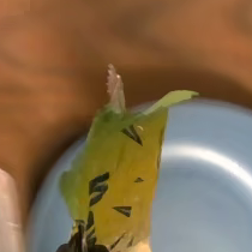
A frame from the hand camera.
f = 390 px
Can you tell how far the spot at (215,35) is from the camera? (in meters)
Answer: 0.317 meters
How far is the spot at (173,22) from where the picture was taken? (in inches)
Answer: 12.5 inches
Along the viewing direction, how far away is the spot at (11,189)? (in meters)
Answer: 0.285 meters
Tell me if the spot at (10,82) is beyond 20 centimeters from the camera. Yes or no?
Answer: yes
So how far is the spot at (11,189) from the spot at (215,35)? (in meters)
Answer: 0.198 meters
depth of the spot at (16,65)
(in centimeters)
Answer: 30.7 centimeters
